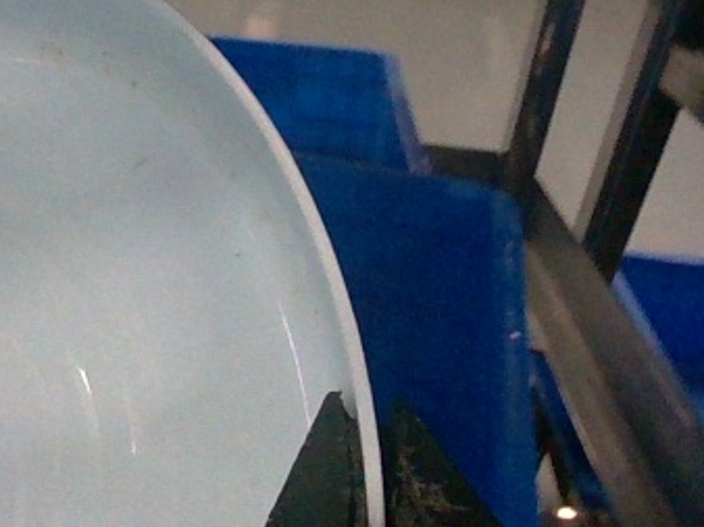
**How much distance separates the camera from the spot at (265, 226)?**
109mm

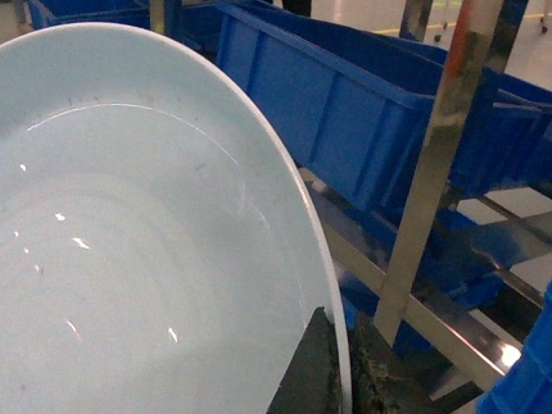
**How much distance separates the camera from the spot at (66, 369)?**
134mm

